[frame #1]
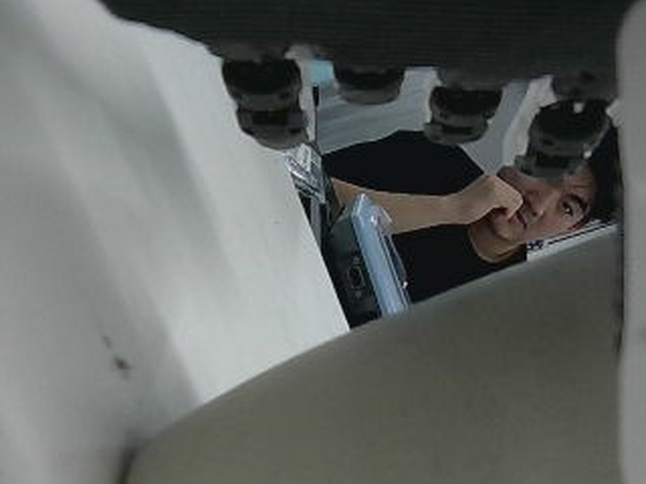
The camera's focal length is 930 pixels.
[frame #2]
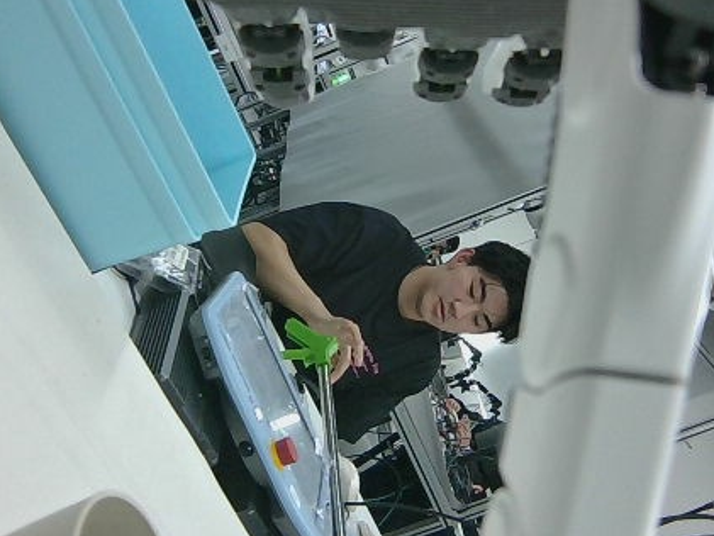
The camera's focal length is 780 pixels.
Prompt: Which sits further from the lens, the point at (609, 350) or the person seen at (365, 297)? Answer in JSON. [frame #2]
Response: {"answer": "person seen at (365, 297)"}

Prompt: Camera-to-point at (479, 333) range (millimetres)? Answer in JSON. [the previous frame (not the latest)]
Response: {"answer_mm": 147}

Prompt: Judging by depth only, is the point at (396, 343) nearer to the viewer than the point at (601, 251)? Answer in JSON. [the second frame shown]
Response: {"answer": false}

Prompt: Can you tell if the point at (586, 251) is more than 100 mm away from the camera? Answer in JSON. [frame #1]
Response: {"answer": true}

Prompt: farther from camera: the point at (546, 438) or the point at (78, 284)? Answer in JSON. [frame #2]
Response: {"answer": "point at (78, 284)"}

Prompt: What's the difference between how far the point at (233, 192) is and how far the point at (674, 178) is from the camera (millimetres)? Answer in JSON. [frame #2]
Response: {"answer_mm": 571}

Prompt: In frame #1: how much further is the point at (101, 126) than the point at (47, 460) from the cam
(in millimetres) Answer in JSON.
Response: {"answer_mm": 81}

